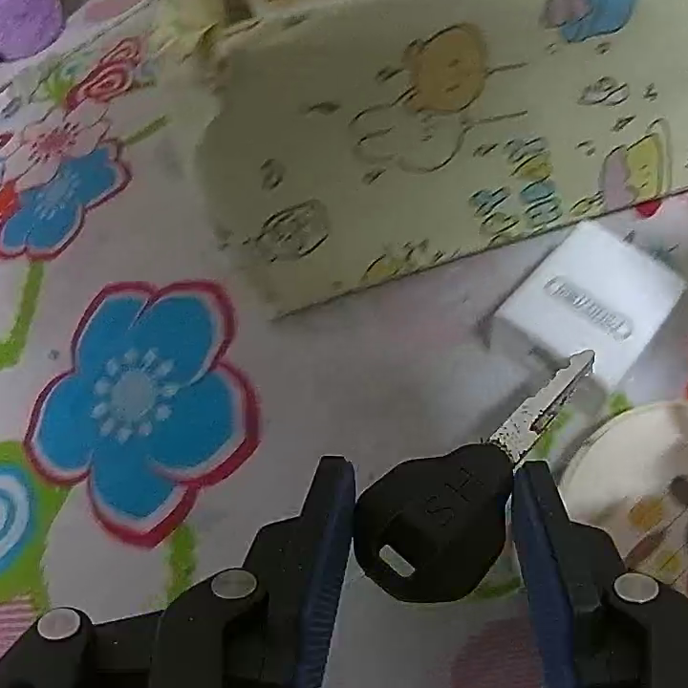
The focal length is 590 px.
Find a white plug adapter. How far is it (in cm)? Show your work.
Location: (589, 309)
Edge pixels: (530, 272), (643, 353)
Size in the image = sqrt((643 - 530)**2 + (353 - 272)**2) = 139 px
Physical size ~ 3.9 cm
Distance from the camera = focal length * physical size / size in the image = 590 * 3.9 / 139 = 16.6 cm
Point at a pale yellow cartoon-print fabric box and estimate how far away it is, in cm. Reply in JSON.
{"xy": [478, 93], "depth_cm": 13.5}
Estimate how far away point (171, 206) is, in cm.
21.9
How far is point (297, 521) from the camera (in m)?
0.093
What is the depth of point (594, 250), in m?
0.166
